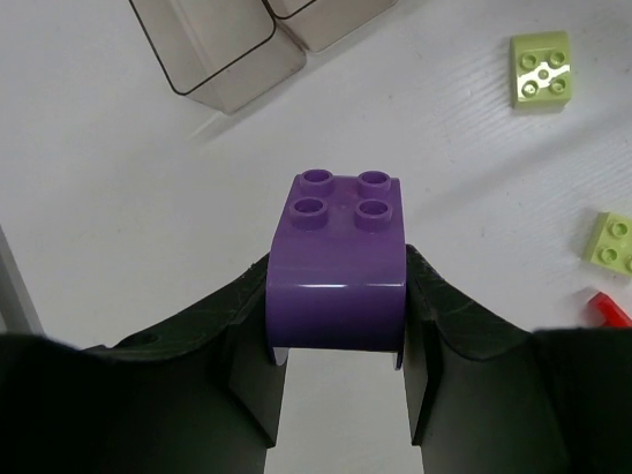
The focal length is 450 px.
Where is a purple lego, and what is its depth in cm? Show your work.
Location: (336, 290)
Edges: (270, 258), (405, 261)
Apparent size = √((405 − 270)² + (261 − 258)²) = 135 px
Real size ≈ 3.2 cm
Distance = focal length × real size / apparent size = 450 × 3.2 / 135 = 10.7 cm
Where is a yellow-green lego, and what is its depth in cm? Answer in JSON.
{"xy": [623, 243], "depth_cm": 25.9}
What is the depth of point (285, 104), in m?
0.327
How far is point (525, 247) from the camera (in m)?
0.288
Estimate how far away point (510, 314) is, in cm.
28.9
